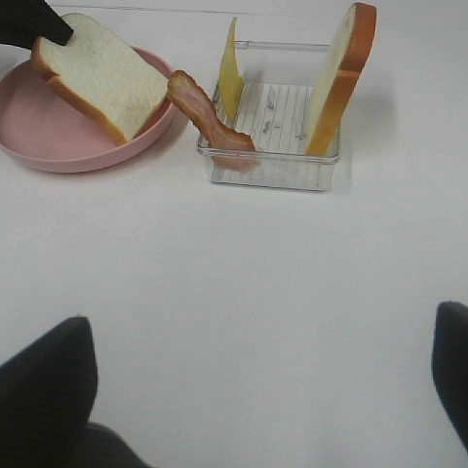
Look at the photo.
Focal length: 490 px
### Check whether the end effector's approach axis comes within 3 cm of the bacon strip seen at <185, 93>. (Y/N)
N

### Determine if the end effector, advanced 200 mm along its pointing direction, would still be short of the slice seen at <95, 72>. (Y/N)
Y

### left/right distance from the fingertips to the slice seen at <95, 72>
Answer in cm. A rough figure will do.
15 cm left

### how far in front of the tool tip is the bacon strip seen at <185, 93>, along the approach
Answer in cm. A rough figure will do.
35 cm

